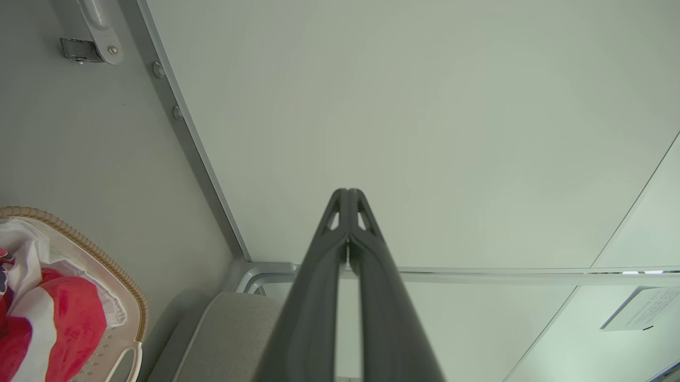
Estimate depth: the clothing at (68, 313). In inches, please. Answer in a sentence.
Looking through the camera, the clothing at (68, 313) is about 11.4 inches away.

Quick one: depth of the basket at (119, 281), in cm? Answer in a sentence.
The basket at (119, 281) is at a depth of 36.5 centimeters.

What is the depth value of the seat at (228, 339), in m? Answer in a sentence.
The z-distance from the camera to the seat at (228, 339) is 0.576 meters.

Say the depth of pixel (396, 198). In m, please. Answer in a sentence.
Pixel (396, 198) has a depth from the camera of 0.686 meters.

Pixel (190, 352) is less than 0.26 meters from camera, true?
No.

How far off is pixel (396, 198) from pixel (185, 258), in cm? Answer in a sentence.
Measured in 3D, the distance from pixel (185, 258) to pixel (396, 198) is 59.2 centimeters.

